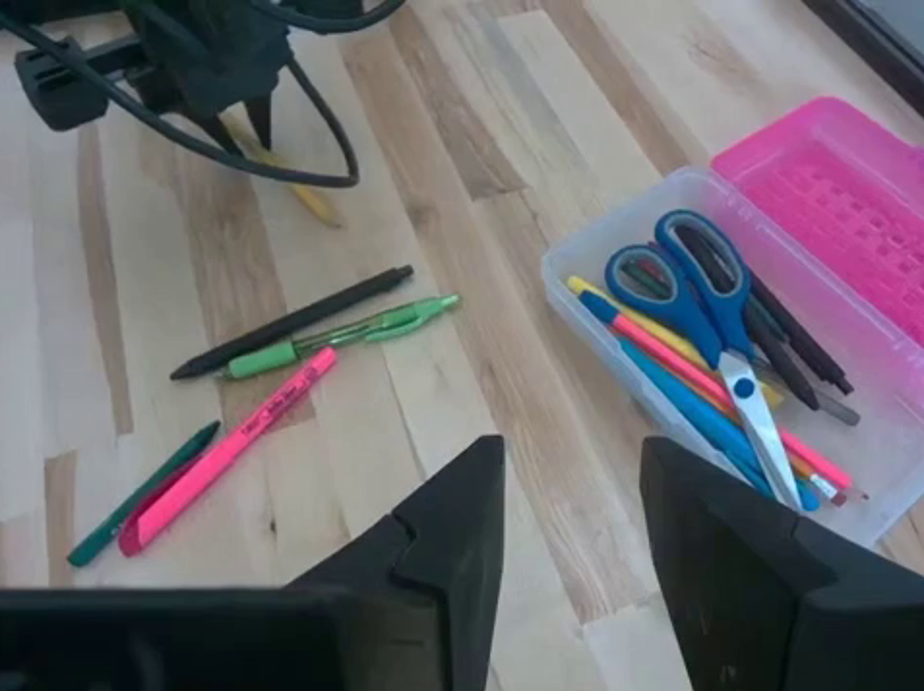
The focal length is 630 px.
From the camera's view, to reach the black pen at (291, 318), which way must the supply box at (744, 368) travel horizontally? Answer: left
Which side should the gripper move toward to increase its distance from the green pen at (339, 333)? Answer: right
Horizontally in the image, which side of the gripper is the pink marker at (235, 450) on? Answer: left
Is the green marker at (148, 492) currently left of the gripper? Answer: yes
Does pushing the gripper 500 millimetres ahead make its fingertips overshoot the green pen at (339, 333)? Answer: yes
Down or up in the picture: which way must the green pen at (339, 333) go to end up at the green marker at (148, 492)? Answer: down
